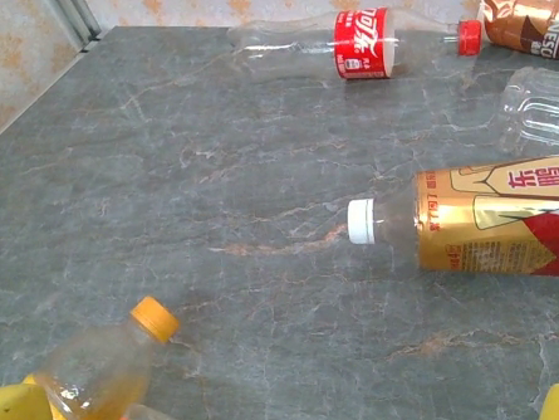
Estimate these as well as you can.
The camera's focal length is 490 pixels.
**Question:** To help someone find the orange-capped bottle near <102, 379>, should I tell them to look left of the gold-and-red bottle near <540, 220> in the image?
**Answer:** yes

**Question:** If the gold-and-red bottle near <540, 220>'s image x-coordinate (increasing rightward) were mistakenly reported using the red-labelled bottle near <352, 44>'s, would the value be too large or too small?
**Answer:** too small

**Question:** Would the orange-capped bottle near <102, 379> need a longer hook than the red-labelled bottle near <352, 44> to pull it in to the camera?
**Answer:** no

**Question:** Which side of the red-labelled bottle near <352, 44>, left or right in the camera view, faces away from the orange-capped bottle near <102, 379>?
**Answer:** right

